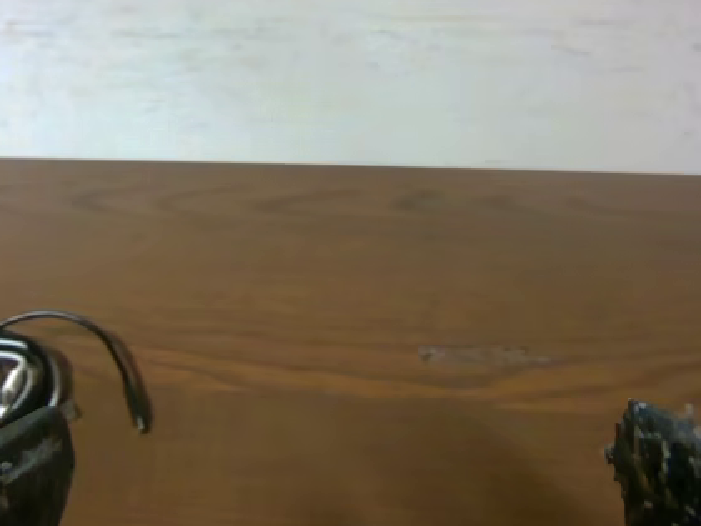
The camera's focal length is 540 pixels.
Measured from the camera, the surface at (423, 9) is 52.5 centimetres away.
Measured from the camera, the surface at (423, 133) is 59.0 centimetres away.
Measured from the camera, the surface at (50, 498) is 8.5 centimetres away.
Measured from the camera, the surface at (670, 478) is 8.1 centimetres away.
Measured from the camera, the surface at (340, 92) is 57.3 centimetres away.
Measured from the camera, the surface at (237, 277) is 42.9 centimetres away.
